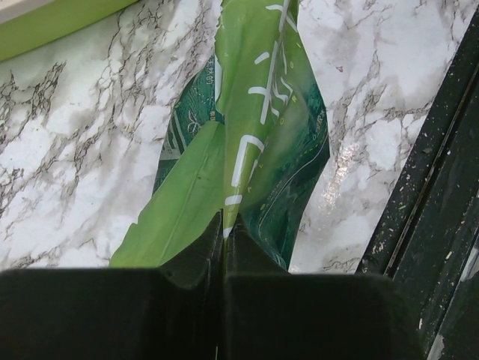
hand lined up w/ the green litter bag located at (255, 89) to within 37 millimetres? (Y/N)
N
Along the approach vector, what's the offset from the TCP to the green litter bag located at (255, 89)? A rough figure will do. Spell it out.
Thirty-four millimetres
